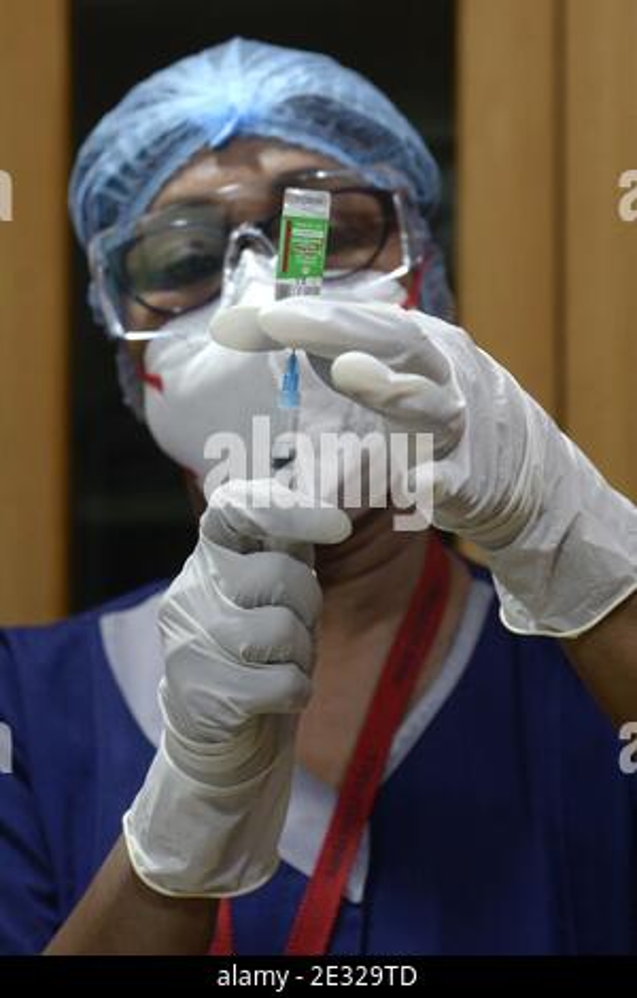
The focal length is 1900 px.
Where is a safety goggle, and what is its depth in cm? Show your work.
Location: (234, 221)
Opposite edges: (94, 277), (412, 204)
Apparent size = √((412 − 94)² + (277 − 204)²) = 326 px
Real size ≈ 15.6 cm
Depth = focal length × real size / apparent size = 1900 × 15.6 / 326 = 90.9 cm
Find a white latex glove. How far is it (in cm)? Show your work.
Location: (230, 695)
Opposite edges: (192, 895), (272, 483)
Apparent size = √((272 − 192)² + (895 − 483)²) = 420 px
Real size ≈ 17.2 cm
Depth = focal length × real size / apparent size = 1900 × 17.2 / 420 = 77.8 cm
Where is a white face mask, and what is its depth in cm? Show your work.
Location: (249, 391)
Opposite edges: (145, 383), (383, 421)
Apparent size = √((383 − 145)² + (421 − 383)²) = 241 px
Real size ≈ 11.0 cm
Depth = focal length × real size / apparent size = 1900 × 11.0 / 241 = 86.7 cm
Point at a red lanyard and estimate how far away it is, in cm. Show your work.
Location: (364, 765)
Opposite edges: (287, 952), (440, 540)
Apparent size = √((440 − 287)² + (952 − 540)²) = 439 px
Real size ≈ 20.8 cm
Depth = focal length × real size / apparent size = 1900 × 20.8 / 439 = 90.0 cm
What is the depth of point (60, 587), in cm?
101.6
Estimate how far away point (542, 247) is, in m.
0.998
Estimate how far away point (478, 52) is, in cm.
99.6
